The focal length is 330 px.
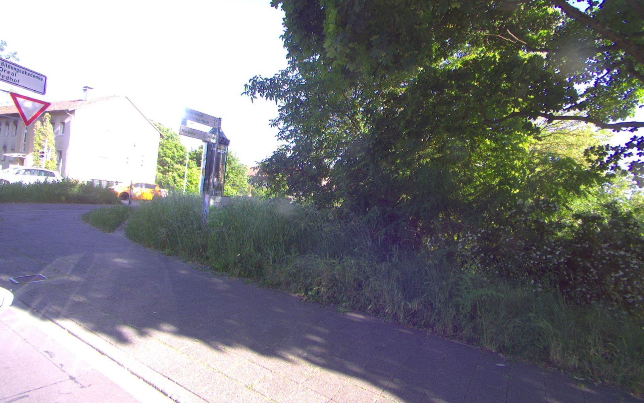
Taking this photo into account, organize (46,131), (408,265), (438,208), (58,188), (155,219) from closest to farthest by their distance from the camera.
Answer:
1. (408,265)
2. (438,208)
3. (155,219)
4. (58,188)
5. (46,131)

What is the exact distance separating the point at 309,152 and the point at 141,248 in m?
5.21

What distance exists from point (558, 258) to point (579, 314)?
101 centimetres

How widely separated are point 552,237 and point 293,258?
15.7ft

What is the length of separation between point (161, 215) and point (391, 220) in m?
5.40

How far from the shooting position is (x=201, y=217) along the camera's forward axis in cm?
840

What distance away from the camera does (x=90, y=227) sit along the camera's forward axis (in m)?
8.93

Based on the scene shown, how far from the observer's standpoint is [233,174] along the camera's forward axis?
45.1 meters

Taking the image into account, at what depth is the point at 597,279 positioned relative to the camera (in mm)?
5794

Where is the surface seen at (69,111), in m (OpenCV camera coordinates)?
(-24.19, -9.09, 31.54)

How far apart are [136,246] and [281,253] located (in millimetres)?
3696

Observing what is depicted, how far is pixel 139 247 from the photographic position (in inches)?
292

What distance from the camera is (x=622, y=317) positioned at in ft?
15.0

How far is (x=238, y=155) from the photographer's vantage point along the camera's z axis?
1721 inches

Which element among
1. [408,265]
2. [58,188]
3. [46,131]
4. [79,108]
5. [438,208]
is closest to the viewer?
[408,265]

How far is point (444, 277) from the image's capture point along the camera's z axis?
5.62 metres

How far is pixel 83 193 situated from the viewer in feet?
45.4

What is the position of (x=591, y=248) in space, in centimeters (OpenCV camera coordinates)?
(503, 68, 620)

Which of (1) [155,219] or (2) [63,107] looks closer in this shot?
(1) [155,219]

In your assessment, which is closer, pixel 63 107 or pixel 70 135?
pixel 70 135

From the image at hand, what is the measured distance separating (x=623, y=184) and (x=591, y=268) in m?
31.9

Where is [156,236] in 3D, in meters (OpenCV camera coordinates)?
(-3.87, 0.57, 7.64)

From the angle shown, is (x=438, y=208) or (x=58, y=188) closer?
(x=438, y=208)
